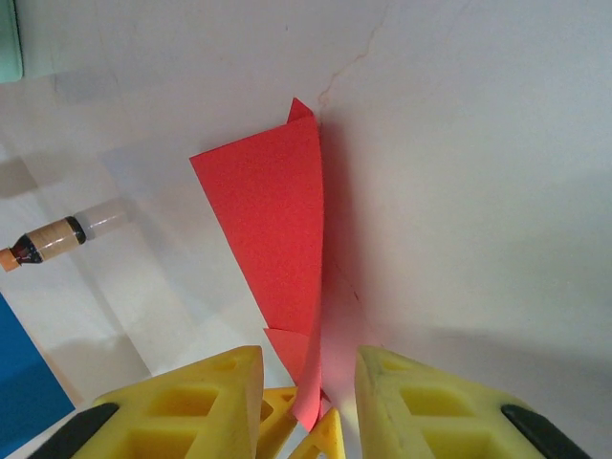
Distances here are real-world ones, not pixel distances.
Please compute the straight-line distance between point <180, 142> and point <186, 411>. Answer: About 6.1in.
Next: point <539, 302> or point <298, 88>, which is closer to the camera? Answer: Point <539, 302>.
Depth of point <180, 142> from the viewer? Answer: About 7.8in.
